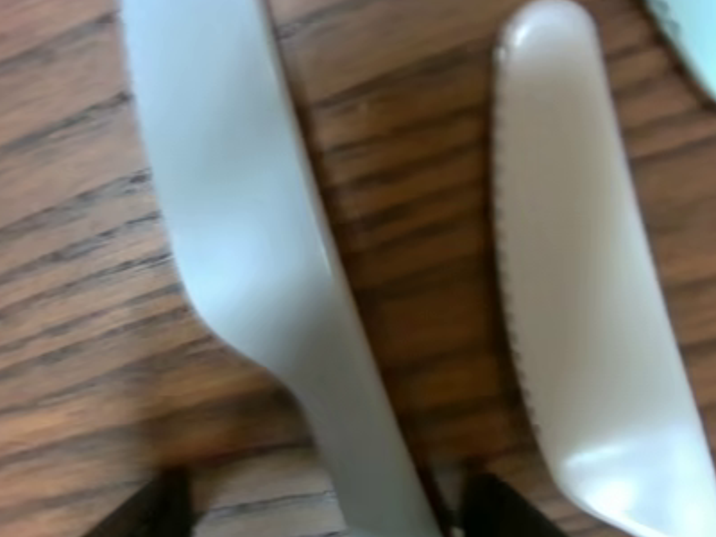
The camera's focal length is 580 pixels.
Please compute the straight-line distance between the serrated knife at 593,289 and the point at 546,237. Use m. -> Straight line: 0.01 m.
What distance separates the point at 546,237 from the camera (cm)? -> Around 8 cm.
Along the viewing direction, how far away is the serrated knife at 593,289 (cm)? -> Estimated at 9 cm.
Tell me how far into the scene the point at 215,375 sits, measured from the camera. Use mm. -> Maybe 87 mm.
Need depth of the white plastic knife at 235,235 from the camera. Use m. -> That's 0.08 m.
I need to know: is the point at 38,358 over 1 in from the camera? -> Yes.
